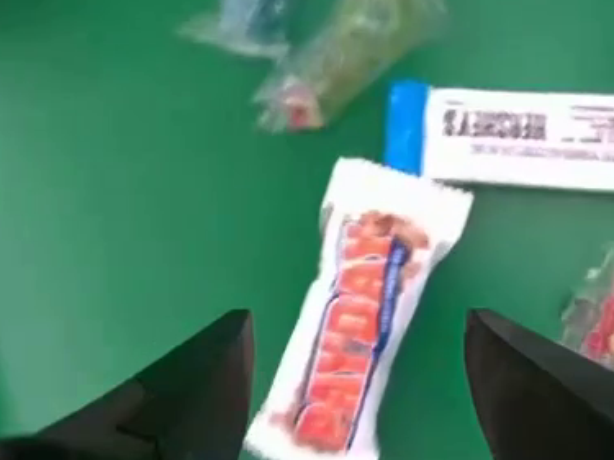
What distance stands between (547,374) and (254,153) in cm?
13.3

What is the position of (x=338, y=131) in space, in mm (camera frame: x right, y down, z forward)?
(11, -33, 183)

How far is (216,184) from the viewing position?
0.624ft

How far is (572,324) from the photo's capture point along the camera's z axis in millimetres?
165

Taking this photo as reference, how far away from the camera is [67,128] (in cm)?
20.2

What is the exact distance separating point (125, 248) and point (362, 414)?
104 mm

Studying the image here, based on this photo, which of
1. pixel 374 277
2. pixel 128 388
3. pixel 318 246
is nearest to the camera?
pixel 128 388

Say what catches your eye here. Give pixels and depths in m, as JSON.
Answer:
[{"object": "white PayDay bar", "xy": [359, 321], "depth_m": 0.156}]

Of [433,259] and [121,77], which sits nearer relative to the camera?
[433,259]

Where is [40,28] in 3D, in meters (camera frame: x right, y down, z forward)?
(-0.103, -0.077, 0.206)

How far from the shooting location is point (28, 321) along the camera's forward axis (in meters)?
0.203

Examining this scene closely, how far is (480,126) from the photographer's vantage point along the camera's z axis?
0.166 metres

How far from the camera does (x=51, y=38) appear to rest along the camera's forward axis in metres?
0.205

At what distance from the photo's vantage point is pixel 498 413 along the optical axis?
3.60 inches

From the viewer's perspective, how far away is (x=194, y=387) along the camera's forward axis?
7.0 centimetres

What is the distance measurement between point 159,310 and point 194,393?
0.131 m

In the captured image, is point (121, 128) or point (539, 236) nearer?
point (539, 236)

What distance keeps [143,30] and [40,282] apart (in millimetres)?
103
